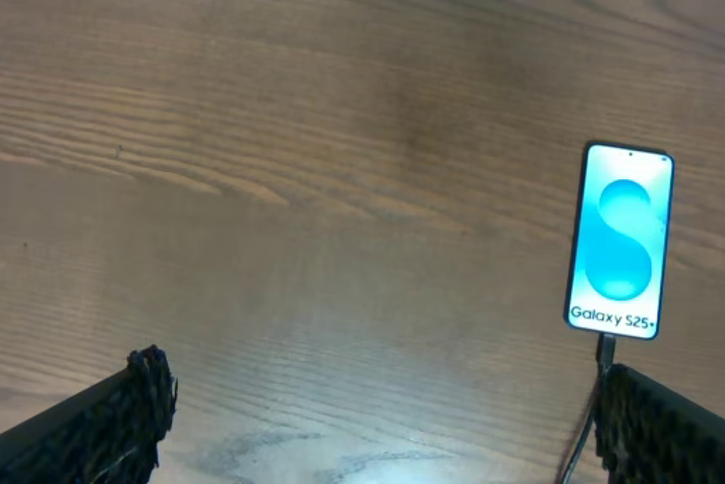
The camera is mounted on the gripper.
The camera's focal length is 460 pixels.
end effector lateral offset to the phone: Right: 7.5 inches
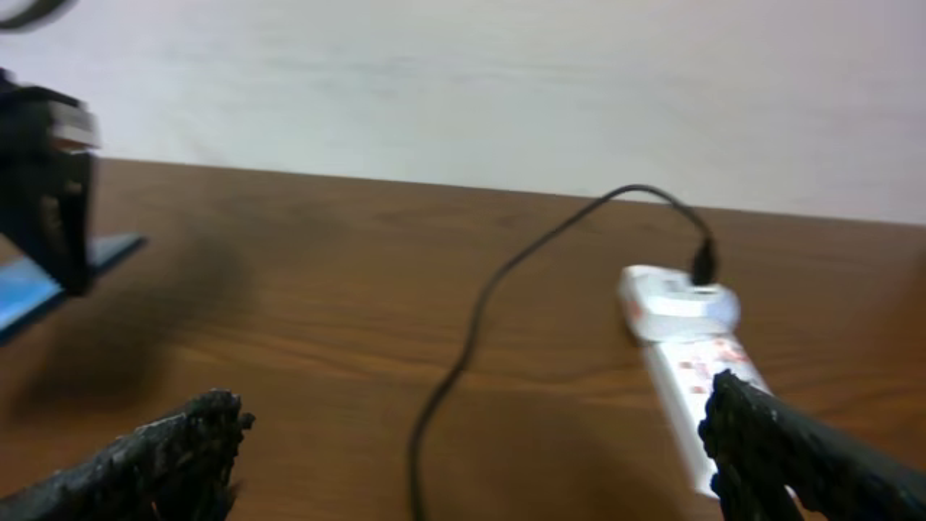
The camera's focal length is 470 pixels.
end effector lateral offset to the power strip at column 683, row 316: Right: 6.3 inches
